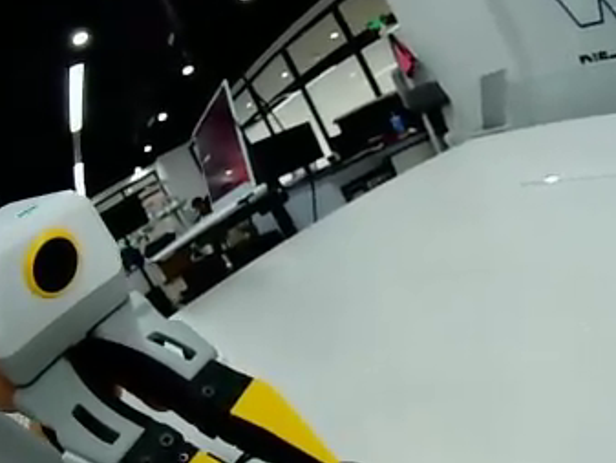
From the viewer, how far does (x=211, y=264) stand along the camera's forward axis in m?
3.482

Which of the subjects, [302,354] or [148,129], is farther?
[148,129]

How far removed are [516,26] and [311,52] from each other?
2.572 meters

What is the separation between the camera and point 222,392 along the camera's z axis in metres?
0.142

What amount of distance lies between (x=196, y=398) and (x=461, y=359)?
139 millimetres

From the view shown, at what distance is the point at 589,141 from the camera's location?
537mm

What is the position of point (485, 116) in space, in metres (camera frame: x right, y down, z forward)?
(1.091, -0.780, 2.203)

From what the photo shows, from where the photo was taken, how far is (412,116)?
2538mm

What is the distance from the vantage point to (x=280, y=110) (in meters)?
4.836

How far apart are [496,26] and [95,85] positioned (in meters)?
3.135

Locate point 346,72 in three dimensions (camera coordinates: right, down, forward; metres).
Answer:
(0.377, -1.745, 3.929)

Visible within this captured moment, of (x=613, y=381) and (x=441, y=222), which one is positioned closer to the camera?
(x=613, y=381)

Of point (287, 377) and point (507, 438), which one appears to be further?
point (287, 377)

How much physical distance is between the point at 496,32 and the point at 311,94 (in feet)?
8.956

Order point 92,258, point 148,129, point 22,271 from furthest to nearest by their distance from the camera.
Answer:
point 148,129, point 92,258, point 22,271

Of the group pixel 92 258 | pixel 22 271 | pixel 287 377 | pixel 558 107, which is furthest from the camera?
pixel 558 107

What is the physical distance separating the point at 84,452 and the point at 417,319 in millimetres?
219

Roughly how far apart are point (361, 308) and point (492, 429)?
0.610 ft

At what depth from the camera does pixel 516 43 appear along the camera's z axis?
1917 mm

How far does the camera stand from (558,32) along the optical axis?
5.825ft

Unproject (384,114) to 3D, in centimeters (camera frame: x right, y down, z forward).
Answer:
(58.8, -95.4, 295.5)

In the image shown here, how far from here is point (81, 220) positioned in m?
0.142

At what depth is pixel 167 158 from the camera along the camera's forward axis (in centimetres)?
503.8
